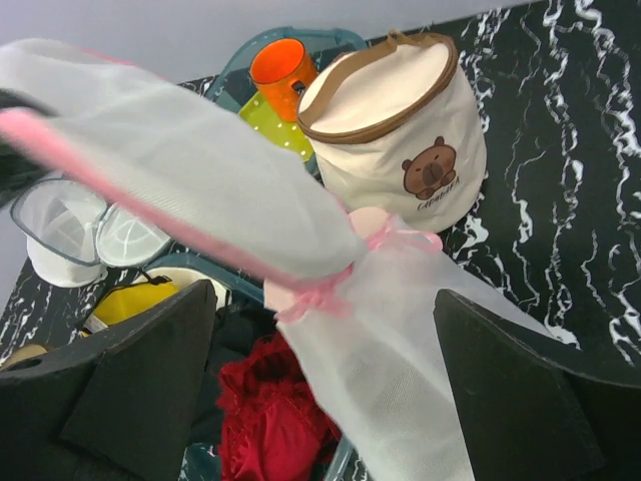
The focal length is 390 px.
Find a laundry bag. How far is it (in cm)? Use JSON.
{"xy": [388, 117], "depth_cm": 33.3}
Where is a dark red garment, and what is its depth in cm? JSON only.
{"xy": [276, 433], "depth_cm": 37.5}
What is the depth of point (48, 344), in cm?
66.1
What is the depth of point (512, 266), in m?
0.426
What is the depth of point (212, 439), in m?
0.426
